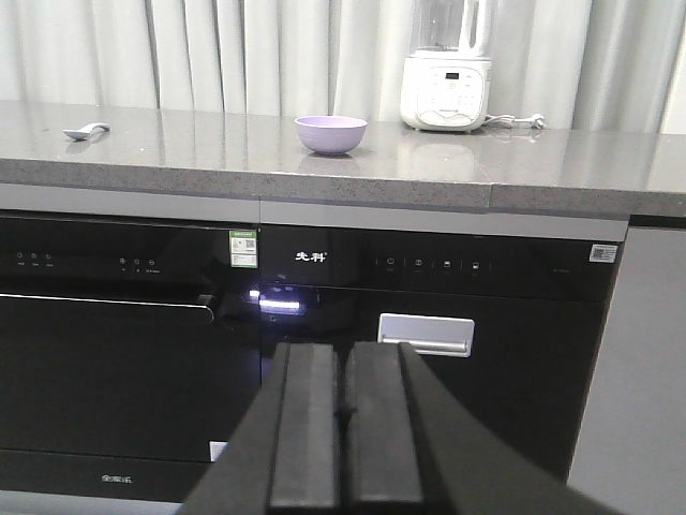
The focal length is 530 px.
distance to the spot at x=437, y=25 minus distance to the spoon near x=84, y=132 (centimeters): 29.4
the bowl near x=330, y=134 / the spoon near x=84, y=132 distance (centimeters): 46.2
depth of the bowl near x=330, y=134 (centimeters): 92.0
